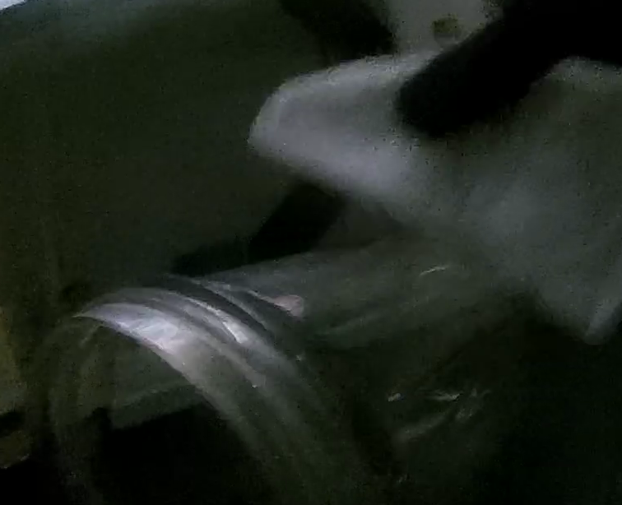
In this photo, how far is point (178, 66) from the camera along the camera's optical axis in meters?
0.75

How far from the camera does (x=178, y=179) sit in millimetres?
762

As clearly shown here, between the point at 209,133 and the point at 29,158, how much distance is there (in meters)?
0.24

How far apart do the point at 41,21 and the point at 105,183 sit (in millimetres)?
279

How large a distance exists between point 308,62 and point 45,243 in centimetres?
40.3

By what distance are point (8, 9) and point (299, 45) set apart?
15.57 inches

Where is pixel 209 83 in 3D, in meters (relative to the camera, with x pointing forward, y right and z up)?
(0.758, -0.134, 0.214)

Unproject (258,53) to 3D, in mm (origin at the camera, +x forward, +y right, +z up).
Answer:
(764, -74, 256)

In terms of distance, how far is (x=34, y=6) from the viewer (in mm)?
484

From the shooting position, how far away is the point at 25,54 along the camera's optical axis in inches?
19.61

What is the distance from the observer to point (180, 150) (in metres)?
0.76

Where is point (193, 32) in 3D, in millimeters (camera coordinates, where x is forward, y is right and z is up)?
(528, -112, 199)

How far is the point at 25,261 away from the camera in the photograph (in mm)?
735

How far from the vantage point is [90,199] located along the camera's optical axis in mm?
745

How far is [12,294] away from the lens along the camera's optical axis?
734 mm

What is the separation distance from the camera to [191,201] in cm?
76.7
